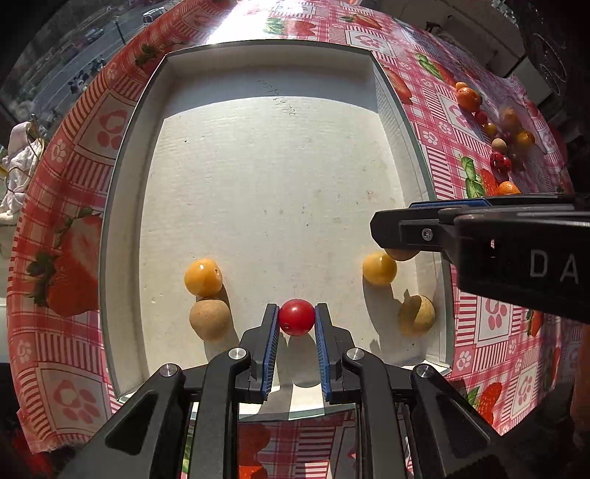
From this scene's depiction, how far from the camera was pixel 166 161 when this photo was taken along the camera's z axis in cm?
14.4

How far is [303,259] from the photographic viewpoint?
0.464 feet

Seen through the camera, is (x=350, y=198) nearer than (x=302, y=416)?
No

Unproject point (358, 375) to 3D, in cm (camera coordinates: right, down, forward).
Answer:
(2.2, 4.4, 7.1)

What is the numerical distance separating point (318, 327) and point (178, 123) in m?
0.186

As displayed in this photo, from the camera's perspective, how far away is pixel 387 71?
0.664 feet

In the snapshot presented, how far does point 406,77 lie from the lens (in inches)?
8.14

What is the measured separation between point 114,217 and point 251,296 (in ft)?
0.336

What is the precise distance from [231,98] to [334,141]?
0.098 metres

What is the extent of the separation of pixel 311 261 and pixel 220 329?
0.224ft

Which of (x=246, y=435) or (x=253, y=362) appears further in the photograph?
(x=246, y=435)

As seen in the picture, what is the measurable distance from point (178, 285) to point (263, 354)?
0.275 ft

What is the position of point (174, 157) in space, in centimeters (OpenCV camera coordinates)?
(-9.3, -7.1, 14.5)

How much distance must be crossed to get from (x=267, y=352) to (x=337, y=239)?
0.089 m

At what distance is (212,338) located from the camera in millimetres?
110

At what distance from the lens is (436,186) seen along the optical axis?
171 millimetres

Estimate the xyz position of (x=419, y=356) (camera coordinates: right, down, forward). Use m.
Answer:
(0.089, 0.077, 0.137)

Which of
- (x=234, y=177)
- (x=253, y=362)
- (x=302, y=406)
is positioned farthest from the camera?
(x=234, y=177)

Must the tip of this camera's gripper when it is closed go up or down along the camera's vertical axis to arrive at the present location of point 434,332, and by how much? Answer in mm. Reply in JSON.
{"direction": "down", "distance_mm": 20}

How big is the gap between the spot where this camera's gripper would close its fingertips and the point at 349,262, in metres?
0.046

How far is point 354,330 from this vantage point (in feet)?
0.452

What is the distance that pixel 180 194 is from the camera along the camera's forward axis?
140 mm

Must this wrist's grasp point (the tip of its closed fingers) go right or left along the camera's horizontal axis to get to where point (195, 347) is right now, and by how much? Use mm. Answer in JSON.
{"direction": "left", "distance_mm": 64}

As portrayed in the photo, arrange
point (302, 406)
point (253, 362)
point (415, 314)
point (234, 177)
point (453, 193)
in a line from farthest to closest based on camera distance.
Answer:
1. point (453, 193)
2. point (234, 177)
3. point (415, 314)
4. point (302, 406)
5. point (253, 362)

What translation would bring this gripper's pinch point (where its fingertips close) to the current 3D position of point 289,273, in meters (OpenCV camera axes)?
(-0.005, -0.021, 0.008)

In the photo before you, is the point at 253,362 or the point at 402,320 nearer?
the point at 253,362

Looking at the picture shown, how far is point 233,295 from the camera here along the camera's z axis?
0.133 meters
